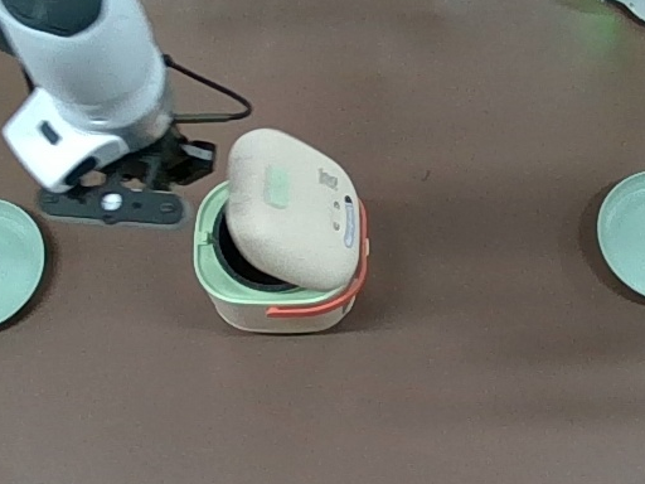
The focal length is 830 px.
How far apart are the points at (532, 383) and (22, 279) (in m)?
0.71
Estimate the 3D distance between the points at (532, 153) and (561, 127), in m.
0.06
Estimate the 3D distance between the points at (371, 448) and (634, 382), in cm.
35.5
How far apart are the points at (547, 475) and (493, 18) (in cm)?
70.1
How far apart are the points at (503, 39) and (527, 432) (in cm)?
61.1
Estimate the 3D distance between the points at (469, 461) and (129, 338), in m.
0.48
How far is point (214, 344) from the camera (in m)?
1.12
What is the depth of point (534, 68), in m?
1.26
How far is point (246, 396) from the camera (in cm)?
109.3
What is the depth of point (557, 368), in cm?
109.1
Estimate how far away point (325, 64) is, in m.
1.25
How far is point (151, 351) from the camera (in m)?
1.12
